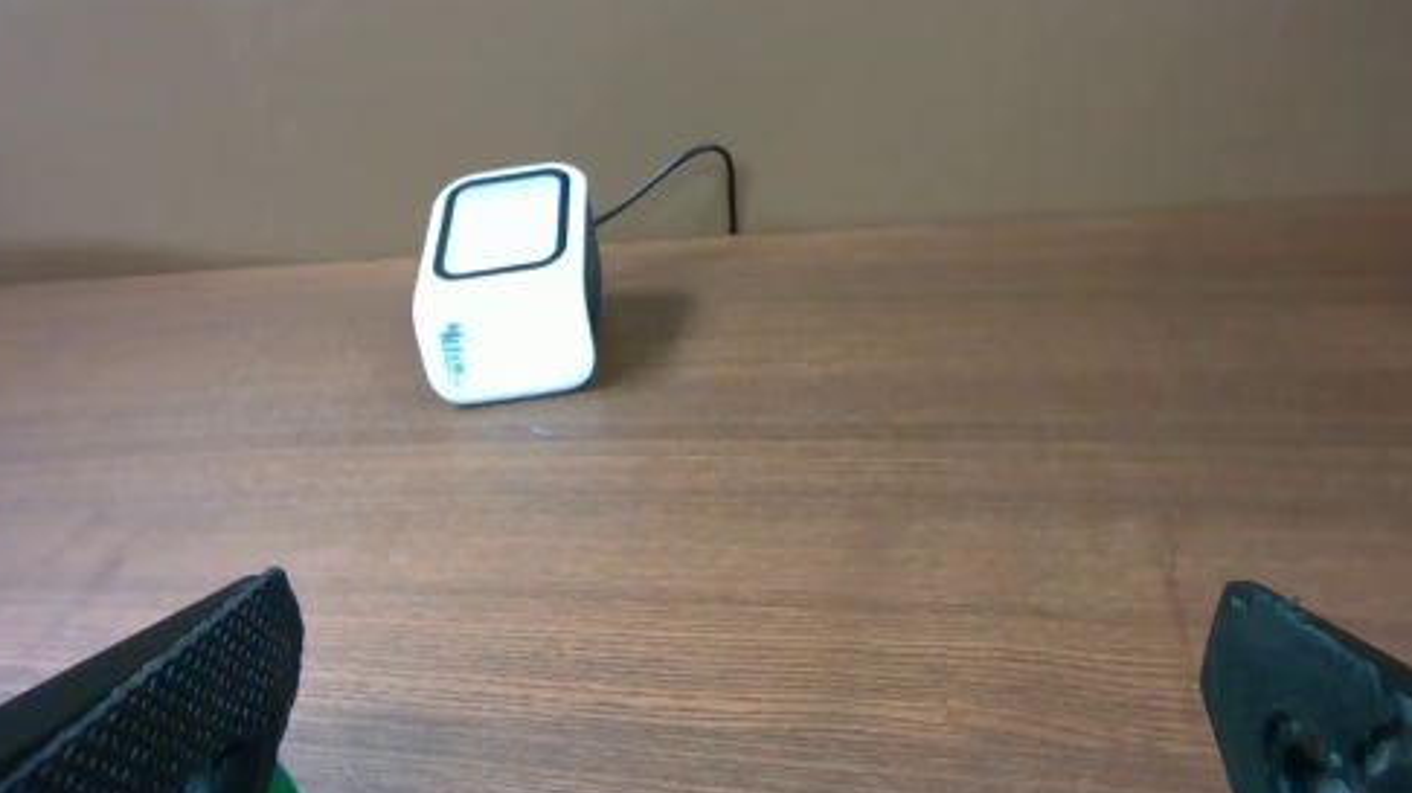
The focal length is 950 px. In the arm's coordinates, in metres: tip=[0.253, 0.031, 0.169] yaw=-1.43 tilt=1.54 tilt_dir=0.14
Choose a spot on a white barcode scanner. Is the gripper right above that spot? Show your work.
White barcode scanner: pixel (506, 294)
Where the gripper would land: below the picture
Error right in the picture ~ -0.143 m
Error up in the picture ~ 0.352 m
Picture right, in the arm's axes = (cos(yaw), sin(yaw)) = (cos(-1.43), sin(-1.43)) = (0.140, -0.990)
Picture up, in the arm's axes = (-sin(yaw), cos(yaw)) = (0.990, 0.140)
Move = error right * picture right + error up * picture up = -0.143 * (0.140, -0.990) + 0.352 * (0.990, 0.140) = (0.328, 0.191) m
Goal = tip + move = (0.253, 0.031) + (0.328, 0.191) = (0.581, 0.222) m
Distance to move = sqrt(0.328**2 + 0.191**2) = 0.380 m
Lined up (within 0.02 m)? 0.380 >= 0.02, so no
